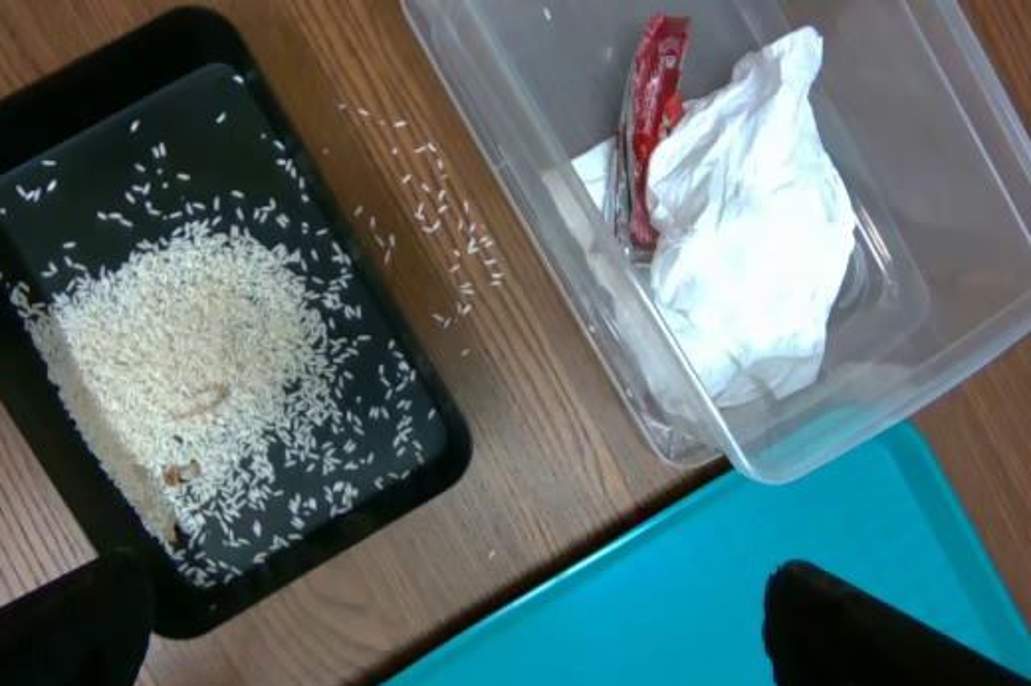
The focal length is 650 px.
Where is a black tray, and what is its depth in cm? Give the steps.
Position in the image: (171, 76)
Endpoints: (37, 84), (322, 561)
Apparent span = √((322 - 37)² + (561 - 84)²) = 556 px
True span ≈ 28.6 cm
Distance = focal length · true span / apparent span = 650 · 28.6 / 556 = 33.4 cm
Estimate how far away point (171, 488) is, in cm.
34.4
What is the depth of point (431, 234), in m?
0.359
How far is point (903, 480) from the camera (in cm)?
38.5
